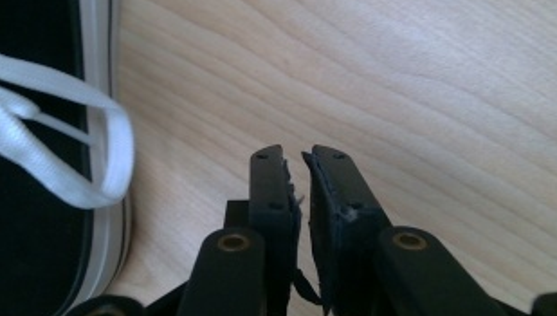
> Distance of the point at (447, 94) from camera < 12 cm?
No
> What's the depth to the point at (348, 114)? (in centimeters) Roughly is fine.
15 cm
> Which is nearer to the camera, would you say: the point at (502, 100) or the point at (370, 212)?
The point at (370, 212)
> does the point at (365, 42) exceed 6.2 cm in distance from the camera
Yes
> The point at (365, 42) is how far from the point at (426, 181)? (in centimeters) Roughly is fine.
6 cm
